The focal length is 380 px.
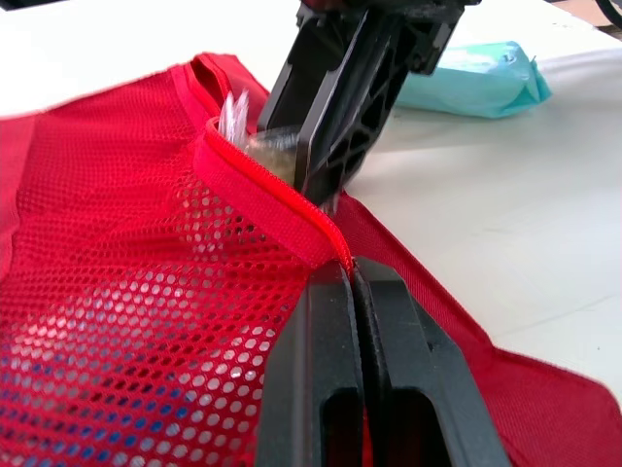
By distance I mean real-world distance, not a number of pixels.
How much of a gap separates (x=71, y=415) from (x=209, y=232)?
0.206ft

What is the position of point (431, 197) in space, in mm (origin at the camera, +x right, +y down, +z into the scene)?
(52, -17, 168)

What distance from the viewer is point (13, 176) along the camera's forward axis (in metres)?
0.198

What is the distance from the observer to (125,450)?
94 millimetres

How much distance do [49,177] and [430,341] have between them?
209 millimetres

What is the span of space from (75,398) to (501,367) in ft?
0.408

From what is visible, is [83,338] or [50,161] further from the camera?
[50,161]

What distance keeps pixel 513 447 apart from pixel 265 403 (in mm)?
79

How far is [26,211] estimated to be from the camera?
0.179m

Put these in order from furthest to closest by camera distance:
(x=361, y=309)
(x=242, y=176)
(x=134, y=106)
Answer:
(x=134, y=106)
(x=242, y=176)
(x=361, y=309)

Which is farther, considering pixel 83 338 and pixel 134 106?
pixel 134 106

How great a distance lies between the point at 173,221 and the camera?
131 mm

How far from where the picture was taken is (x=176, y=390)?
10.1cm

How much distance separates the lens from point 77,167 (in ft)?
0.646

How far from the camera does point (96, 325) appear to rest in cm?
12.1

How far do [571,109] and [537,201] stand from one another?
78mm

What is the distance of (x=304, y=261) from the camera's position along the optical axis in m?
0.105

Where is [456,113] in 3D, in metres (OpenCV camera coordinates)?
(0.077, -0.067, 0.204)

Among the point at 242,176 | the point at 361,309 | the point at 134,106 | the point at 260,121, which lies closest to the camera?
the point at 361,309

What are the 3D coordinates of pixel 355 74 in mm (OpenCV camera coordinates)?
(14, -53, 123)

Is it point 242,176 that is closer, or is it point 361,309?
point 361,309

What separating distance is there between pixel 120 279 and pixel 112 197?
0.061 metres

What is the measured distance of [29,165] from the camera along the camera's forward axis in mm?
203
